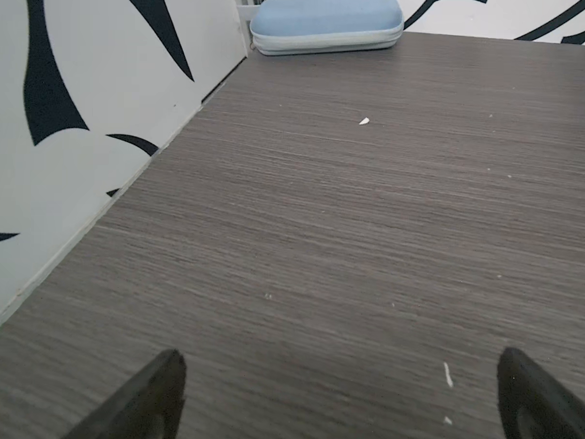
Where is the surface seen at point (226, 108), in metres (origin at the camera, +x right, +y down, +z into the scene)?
(-0.065, -0.107, 0.331)

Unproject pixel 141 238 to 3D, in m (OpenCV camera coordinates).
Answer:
(-0.101, 0.010, 0.239)

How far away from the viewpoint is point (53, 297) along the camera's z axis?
0.22 m

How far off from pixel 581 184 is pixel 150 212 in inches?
12.34

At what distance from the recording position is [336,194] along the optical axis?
0.24 meters

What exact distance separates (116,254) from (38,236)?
10.7cm

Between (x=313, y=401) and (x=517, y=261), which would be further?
(x=517, y=261)

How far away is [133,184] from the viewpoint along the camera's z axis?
0.27m

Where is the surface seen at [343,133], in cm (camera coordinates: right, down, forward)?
(4.7, -7.3, 28.1)

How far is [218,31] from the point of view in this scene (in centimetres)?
41.6

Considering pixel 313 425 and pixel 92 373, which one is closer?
pixel 313 425

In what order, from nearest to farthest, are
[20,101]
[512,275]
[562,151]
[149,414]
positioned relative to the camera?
[149,414] → [512,275] → [562,151] → [20,101]

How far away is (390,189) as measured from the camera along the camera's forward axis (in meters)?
0.23

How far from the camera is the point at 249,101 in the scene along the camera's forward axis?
1.097ft

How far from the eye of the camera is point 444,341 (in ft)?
0.54

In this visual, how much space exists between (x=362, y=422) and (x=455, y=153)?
0.19 m

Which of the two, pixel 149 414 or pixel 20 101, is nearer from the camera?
pixel 149 414

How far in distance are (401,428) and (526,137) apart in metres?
0.23

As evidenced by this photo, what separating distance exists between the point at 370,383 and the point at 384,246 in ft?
0.25

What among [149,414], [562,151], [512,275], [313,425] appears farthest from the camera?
[562,151]

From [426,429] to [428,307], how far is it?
5.3 centimetres

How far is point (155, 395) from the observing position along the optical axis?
91 millimetres

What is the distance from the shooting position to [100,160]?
322 millimetres
